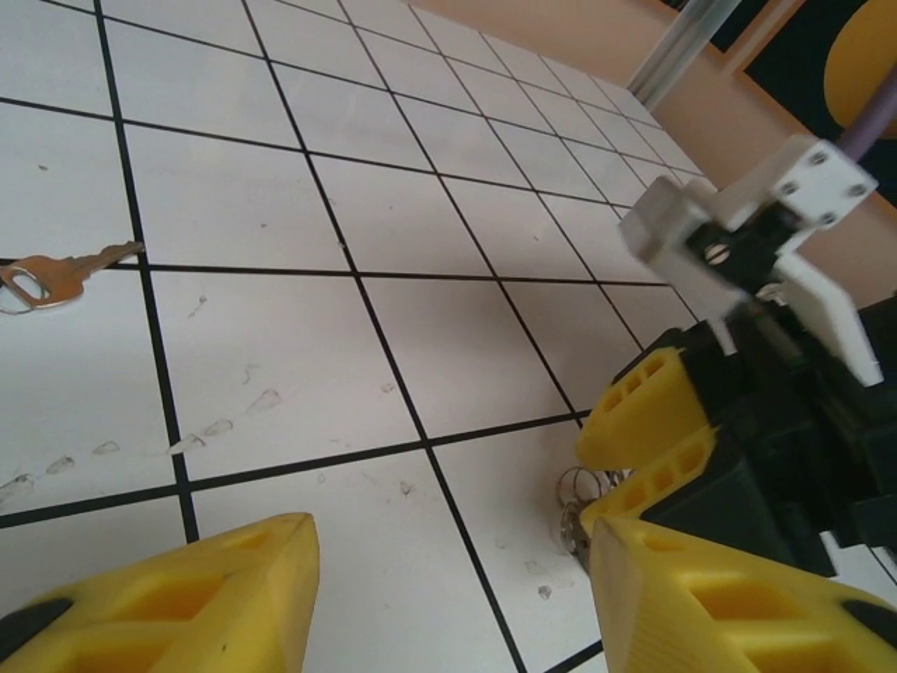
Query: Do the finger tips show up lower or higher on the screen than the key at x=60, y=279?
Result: lower
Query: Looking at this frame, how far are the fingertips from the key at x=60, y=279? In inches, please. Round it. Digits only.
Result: 8
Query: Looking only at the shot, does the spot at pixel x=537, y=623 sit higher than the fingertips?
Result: no
